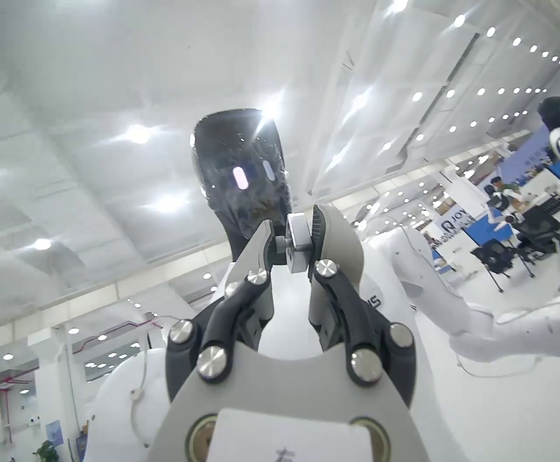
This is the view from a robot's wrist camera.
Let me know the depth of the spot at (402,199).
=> The spot at (402,199) sits about 628.0 centimeters away.
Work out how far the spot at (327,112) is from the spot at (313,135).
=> Straight line: 51.0 centimeters.
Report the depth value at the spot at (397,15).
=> The depth is 317.3 centimeters.
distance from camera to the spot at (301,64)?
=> Roughly 333.2 centimeters.
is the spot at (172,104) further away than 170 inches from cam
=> No.
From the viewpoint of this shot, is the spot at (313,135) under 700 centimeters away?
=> Yes.
